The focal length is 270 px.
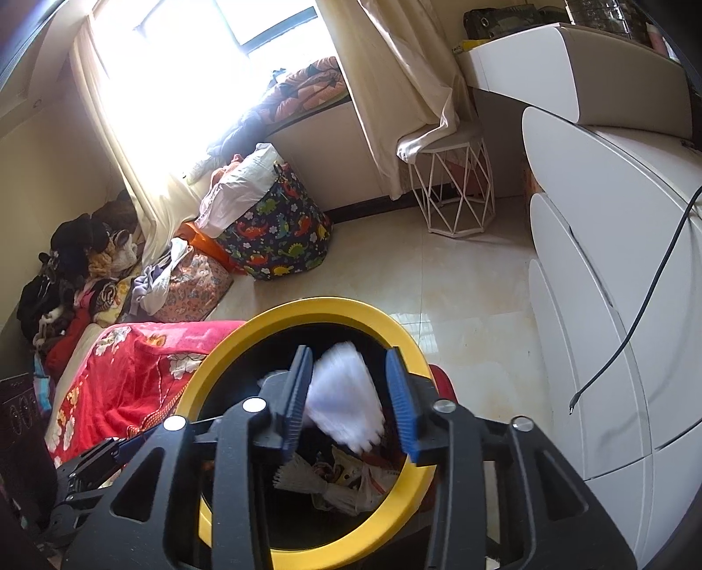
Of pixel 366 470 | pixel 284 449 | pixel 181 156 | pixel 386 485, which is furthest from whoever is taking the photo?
pixel 181 156

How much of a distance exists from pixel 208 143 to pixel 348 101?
0.980 m

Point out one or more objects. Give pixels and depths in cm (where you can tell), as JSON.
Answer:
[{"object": "dinosaur-print laundry basket", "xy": [281, 237], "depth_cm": 117.0}, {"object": "dangling cable", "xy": [647, 300]}, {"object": "blurred tissue", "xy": [347, 399]}, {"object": "bin", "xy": [307, 307], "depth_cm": 28.6}, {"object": "wire stool", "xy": [456, 189]}]

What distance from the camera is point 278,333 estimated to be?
11.81 inches

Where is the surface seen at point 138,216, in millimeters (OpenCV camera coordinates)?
(-1487, -508, 1423)

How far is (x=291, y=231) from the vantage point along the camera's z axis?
118.3cm

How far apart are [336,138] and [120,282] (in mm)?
1630

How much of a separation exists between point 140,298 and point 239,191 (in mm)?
859

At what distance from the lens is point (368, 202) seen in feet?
4.633

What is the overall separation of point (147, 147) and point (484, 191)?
1998mm

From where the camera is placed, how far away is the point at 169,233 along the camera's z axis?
1.446m

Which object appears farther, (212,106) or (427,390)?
(212,106)

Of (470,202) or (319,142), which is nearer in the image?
(470,202)

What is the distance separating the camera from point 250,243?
45.70 inches

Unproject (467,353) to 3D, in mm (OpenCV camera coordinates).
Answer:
(337, 186, 699)

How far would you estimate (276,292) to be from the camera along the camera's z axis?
4.290ft

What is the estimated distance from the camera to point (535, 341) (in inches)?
24.34

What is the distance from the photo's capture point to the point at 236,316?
51.16 inches
